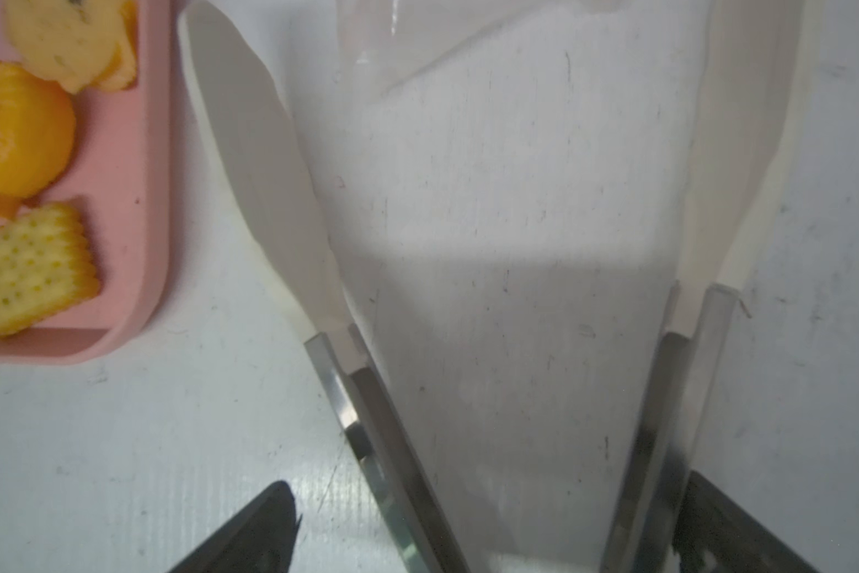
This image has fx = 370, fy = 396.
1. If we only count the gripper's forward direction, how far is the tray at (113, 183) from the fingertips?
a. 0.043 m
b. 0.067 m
b. 0.067 m
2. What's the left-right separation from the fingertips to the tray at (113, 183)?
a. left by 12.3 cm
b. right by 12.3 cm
a. left by 12.3 cm
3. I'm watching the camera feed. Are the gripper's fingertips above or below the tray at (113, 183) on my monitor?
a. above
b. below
b. below
